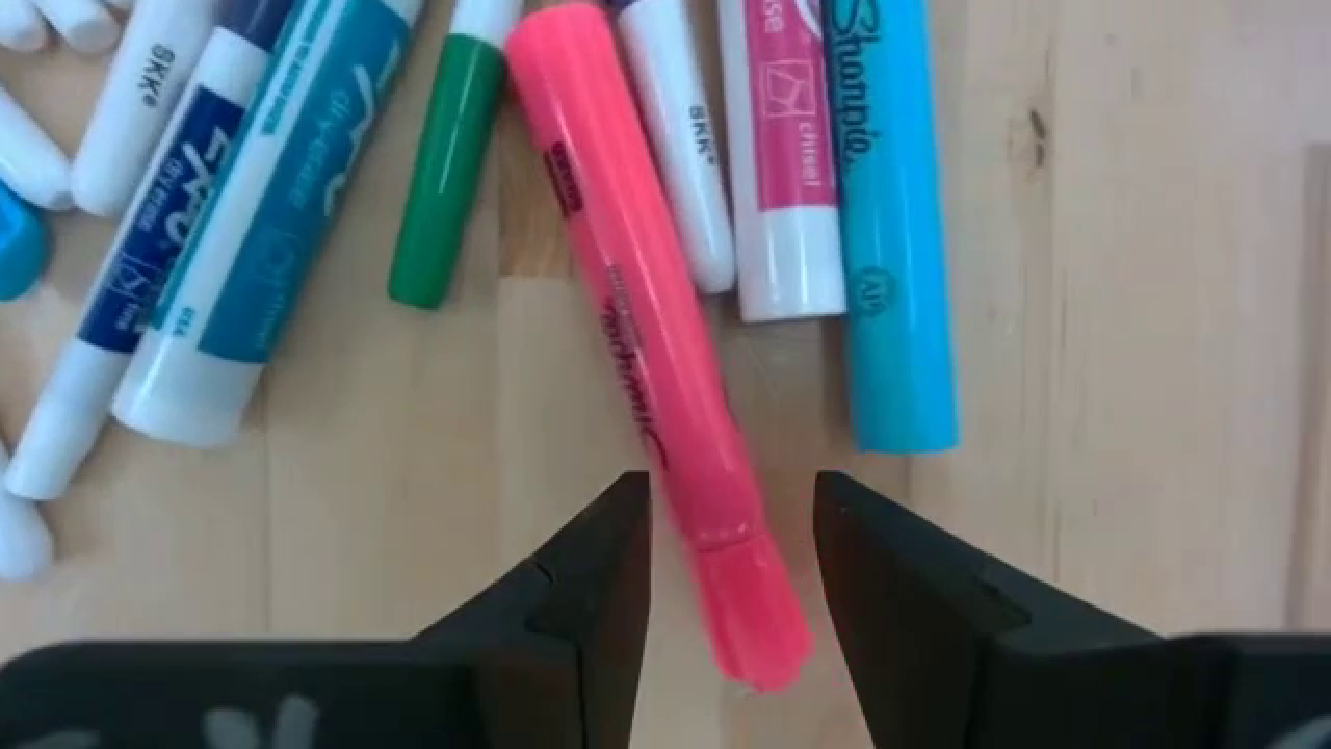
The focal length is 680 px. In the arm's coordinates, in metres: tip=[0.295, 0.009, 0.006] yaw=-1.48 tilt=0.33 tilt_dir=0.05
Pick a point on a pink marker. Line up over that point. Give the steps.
Pink marker: pixel (570, 82)
Going straight down, the gripper lands at: (730, 488)
Gap right in the picture ≈ -0.027 m
Gap up in the picture ≈ 0.067 m
Picture right, in the arm's axes = (cos(yaw), sin(yaw)) = (cos(-1.48), sin(-1.48)) = (0.091, -0.996)
Picture up, in the arm's axes = (-sin(yaw), cos(yaw)) = (0.996, 0.091)
Move = gap right * picture right + gap up * picture up = -0.027 * (0.091, -0.996) + 0.067 * (0.996, 0.091) = (0.064, 0.033) m
Goal = tip + move = (0.295, 0.009) + (0.064, 0.033) = (0.359, 0.042) m
Length of the move = sqrt(0.064^2 + 0.033^2) = 0.072 m
Lined up already (within 0.02 m)? 0.072 >= 0.02, so no
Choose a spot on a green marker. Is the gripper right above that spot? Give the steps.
Green marker: pixel (468, 80)
Going straight down, the gripper lands at: (730, 488)
Gap right in the picture ≈ -0.045 m
Gap up in the picture ≈ 0.069 m
Picture right, in the arm's axes = (cos(yaw), sin(yaw)) = (cos(-1.48), sin(-1.48)) = (0.091, -0.996)
Picture up, in the arm's axes = (-sin(yaw), cos(yaw)) = (0.996, 0.091)
Move = gap right * picture right + gap up * picture up = -0.045 * (0.091, -0.996) + 0.069 * (0.996, 0.091) = (0.065, 0.051) m
Goal = tip + move = (0.295, 0.009) + (0.065, 0.051) = (0.360, 0.060) m
Length of the move = sqrt(0.065^2 + 0.051^2) = 0.083 m
Lined up (within 0.02 m)? 0.083 >= 0.02, so no
